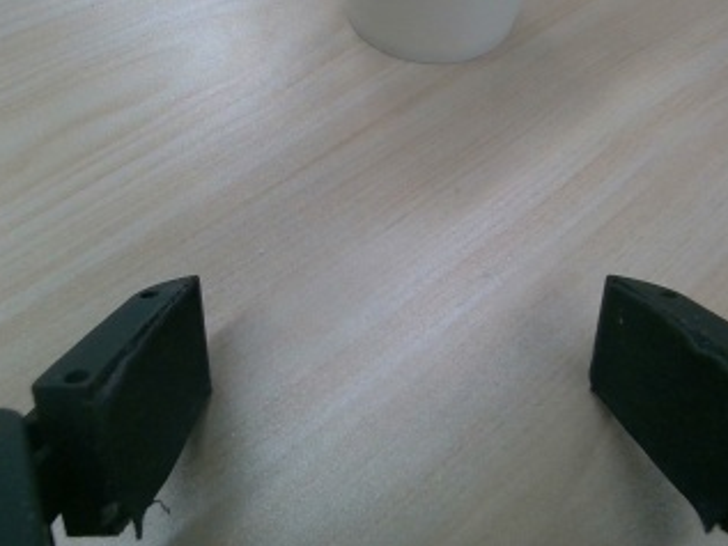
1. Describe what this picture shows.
Two dark gripper fingers are spread apart over a light wood-grain surface, with the bottom of a white rounded object visible at the top edge.
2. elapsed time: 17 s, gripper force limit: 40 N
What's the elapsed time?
The elapsed time is 17 s.
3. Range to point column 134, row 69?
The scene depth at point column 134, row 69 is 15 centimetres.
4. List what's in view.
Two dark gripper fingers, a white rounded object, a light wood-grain surface.
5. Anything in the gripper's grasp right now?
No, nothing between the fingers.
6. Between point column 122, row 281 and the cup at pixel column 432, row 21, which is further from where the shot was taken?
Of the pair the cup at pixel column 432, row 21 and point column 122, row 281, the one farther out is the cup at pixel column 432, row 21.
